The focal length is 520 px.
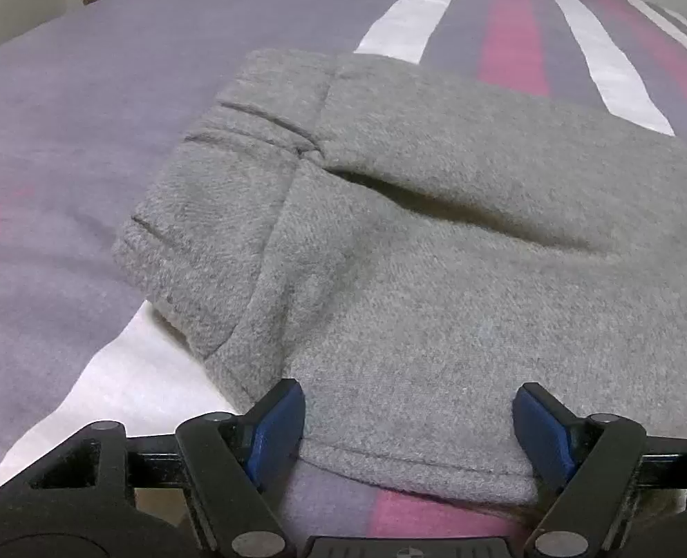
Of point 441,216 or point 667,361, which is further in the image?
point 441,216

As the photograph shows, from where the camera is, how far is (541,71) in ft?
1.254

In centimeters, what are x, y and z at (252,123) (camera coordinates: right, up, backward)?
(-3.7, 6.1, -19.9)

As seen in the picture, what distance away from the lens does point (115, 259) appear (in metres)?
0.168

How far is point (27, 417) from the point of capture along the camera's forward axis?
5.26 inches

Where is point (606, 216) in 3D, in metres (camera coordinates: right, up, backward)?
(0.116, 0.028, -0.209)

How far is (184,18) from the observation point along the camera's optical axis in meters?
0.414

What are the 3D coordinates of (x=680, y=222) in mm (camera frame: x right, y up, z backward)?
(166, 29, -218)

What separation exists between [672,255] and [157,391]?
216mm

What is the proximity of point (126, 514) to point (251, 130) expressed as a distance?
0.160 m

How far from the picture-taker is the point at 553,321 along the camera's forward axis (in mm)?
172

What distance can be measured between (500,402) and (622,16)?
0.816 metres

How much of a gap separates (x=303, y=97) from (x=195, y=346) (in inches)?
4.67

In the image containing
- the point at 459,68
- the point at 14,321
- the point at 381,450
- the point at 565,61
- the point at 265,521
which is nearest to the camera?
the point at 265,521

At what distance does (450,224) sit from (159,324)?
4.64 inches

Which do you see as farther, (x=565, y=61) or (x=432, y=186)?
(x=565, y=61)

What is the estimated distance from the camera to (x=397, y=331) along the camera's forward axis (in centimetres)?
16.7

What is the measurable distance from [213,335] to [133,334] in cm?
3.2

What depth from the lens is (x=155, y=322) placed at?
0.168m

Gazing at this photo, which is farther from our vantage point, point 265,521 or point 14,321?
point 14,321

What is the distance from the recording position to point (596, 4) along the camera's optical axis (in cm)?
71.8

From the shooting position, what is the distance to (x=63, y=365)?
15.0 cm

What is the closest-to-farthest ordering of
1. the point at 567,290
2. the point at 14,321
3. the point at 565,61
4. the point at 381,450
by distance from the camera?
the point at 381,450 → the point at 14,321 → the point at 567,290 → the point at 565,61
